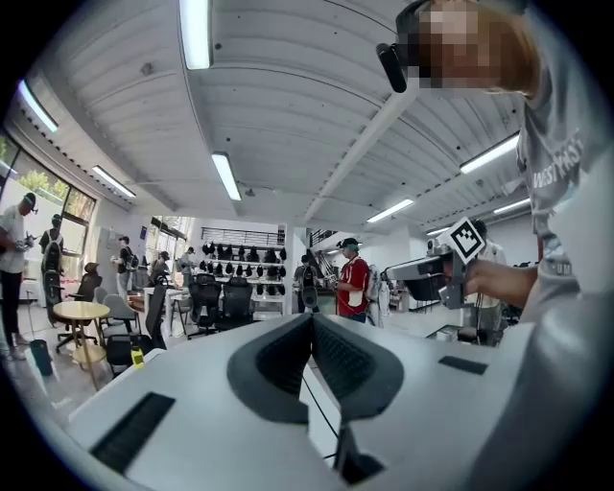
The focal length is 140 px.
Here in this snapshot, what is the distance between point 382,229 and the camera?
482.7 cm

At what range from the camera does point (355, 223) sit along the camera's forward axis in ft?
15.438

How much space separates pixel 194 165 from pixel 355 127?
2.523m

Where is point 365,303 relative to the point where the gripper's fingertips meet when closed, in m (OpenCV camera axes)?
(0.668, 0.651, 1.489)

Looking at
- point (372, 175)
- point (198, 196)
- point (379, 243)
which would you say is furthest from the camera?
point (379, 243)

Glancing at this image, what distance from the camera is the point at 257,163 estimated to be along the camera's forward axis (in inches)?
81.28

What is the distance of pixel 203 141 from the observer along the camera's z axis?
126.5 cm

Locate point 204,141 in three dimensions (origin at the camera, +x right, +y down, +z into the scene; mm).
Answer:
(-1222, -1223, 1280)

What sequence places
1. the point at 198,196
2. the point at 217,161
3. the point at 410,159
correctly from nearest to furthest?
1. the point at 217,161
2. the point at 410,159
3. the point at 198,196

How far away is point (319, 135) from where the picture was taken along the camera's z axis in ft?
5.184

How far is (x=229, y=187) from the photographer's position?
82.46 inches

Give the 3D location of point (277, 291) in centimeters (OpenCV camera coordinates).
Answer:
(-70.5, 107.1, 321.5)

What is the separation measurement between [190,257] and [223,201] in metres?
2.406

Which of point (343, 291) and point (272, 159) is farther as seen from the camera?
point (272, 159)

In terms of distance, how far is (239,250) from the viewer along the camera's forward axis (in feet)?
10.288

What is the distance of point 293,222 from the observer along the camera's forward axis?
415.0cm

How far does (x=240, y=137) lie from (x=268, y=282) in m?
2.790

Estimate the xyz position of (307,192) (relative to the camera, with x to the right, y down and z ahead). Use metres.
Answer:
(-0.019, -1.102, 2.938)

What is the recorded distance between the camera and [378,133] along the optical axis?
128.4 cm

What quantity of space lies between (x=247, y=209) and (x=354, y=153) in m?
3.062

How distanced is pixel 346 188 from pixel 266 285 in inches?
107.34

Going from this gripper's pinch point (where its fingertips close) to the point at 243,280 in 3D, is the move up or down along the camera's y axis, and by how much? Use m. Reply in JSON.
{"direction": "down", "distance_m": 0.603}

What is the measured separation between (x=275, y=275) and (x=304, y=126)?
2.950m

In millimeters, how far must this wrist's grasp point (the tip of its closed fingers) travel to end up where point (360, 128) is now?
2052

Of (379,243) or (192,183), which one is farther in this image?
(379,243)

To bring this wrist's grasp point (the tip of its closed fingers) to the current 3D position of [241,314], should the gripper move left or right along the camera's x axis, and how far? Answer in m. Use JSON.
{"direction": "left", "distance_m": 1.162}

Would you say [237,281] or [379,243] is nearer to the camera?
[237,281]
